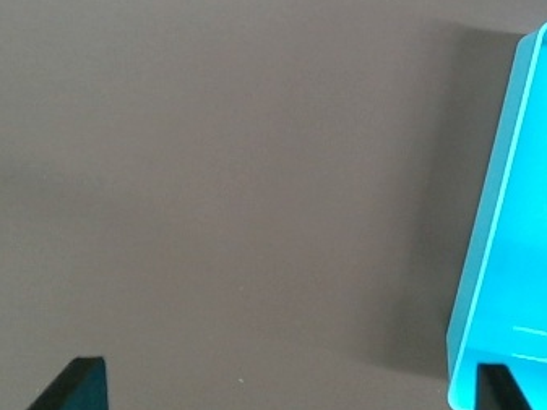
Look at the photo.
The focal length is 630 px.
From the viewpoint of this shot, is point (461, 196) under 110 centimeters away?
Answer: yes
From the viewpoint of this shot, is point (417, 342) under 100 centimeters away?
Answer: yes
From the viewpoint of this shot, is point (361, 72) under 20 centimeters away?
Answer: no
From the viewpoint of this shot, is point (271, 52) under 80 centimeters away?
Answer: yes
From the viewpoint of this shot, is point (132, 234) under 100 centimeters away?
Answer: yes
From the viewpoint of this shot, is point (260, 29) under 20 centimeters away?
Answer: no
